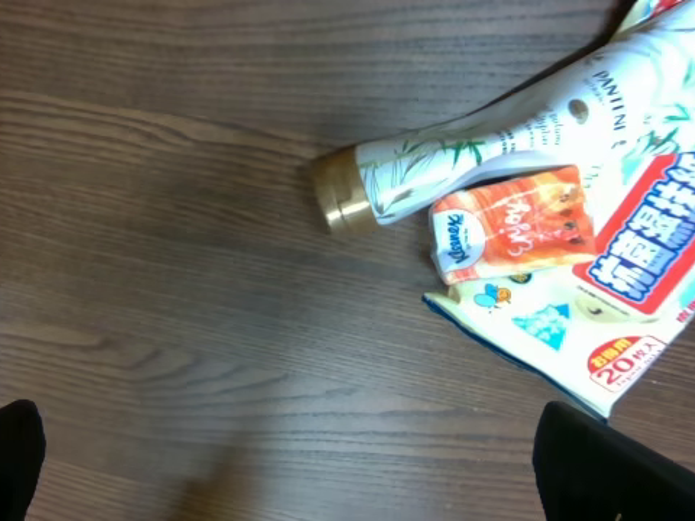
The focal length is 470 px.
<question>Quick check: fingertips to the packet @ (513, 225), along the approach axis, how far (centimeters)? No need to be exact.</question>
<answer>16 cm</answer>
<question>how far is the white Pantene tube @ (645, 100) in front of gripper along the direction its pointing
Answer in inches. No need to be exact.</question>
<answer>6 in</answer>
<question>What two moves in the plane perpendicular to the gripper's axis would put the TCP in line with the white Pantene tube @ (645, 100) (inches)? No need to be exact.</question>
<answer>right: 7 in; up: 2 in</answer>
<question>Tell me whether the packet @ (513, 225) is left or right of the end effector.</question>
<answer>right</answer>
